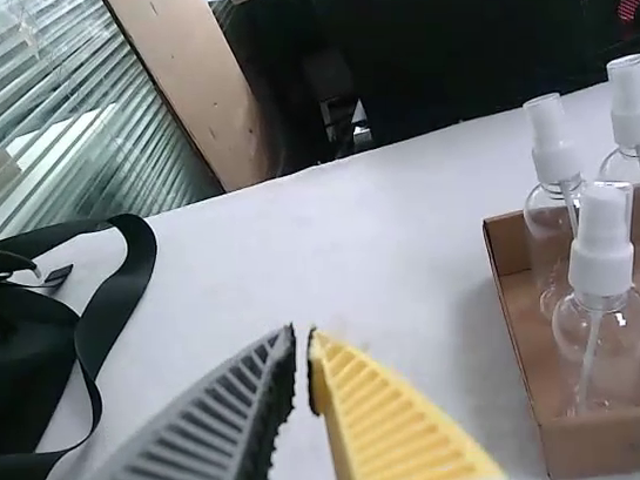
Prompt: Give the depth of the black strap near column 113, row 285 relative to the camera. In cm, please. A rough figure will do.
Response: 55cm

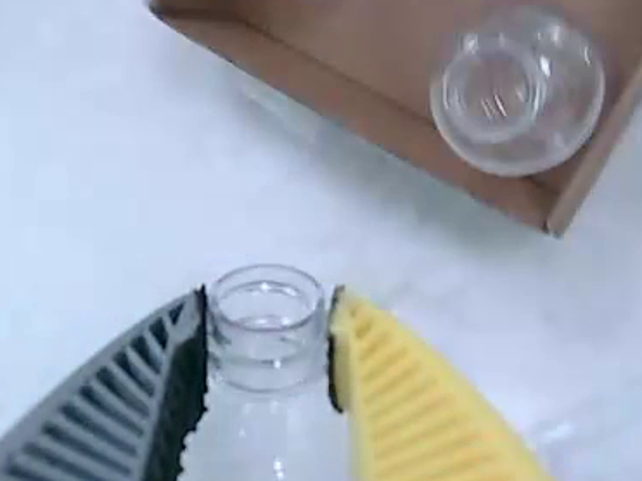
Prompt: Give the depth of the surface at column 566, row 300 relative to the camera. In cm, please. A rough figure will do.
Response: 28cm

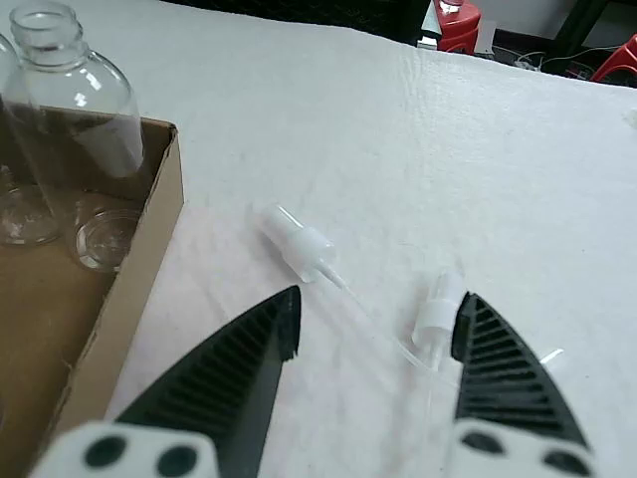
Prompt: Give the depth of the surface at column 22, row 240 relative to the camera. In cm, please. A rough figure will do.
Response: 21cm

